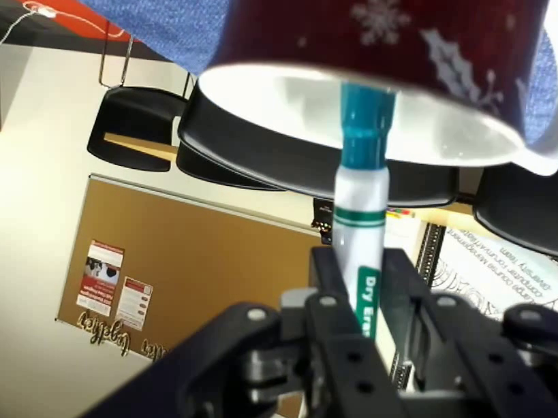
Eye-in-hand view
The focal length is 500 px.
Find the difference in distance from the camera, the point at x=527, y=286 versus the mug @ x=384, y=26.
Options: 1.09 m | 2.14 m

2.14 m

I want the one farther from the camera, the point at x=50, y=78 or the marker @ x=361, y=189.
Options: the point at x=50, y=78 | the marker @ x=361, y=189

the point at x=50, y=78

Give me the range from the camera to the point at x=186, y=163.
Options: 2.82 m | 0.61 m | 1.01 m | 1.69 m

1.69 m

